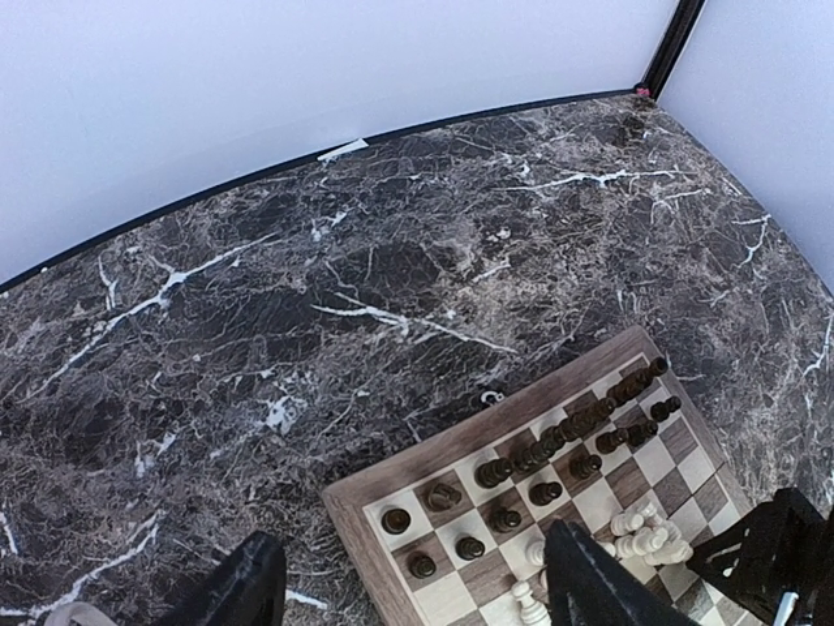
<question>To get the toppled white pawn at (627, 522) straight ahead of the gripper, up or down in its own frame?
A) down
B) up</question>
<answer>A</answer>
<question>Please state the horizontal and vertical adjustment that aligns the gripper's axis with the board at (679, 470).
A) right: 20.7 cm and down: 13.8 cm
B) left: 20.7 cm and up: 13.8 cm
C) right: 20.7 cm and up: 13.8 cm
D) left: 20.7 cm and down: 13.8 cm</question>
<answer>A</answer>
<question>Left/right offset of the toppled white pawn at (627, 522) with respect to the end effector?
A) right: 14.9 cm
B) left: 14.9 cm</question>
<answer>A</answer>
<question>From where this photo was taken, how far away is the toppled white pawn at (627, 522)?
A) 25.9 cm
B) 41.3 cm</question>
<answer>A</answer>
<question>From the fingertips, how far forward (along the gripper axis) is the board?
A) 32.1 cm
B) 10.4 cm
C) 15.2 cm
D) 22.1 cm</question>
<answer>C</answer>
